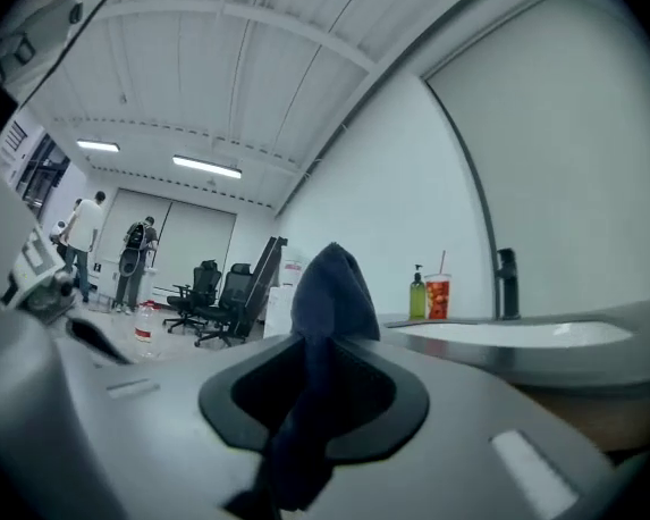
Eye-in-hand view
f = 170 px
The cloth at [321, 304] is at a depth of 108 mm.
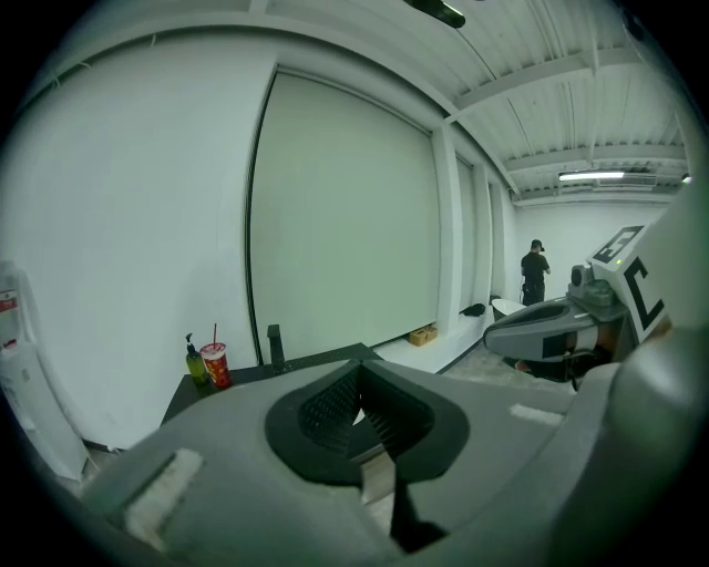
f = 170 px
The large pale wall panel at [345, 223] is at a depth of 946 mm.
